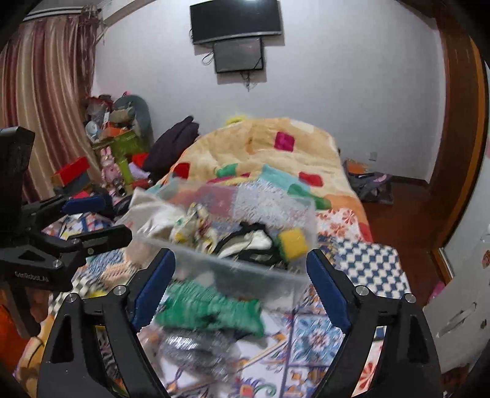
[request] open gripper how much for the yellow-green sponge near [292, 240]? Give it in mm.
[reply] 29
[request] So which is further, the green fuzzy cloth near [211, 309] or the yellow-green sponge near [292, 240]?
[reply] yellow-green sponge
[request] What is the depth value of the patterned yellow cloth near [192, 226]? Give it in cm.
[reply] 23.6
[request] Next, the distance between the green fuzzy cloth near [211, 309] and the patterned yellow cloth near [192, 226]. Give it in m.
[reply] 0.109
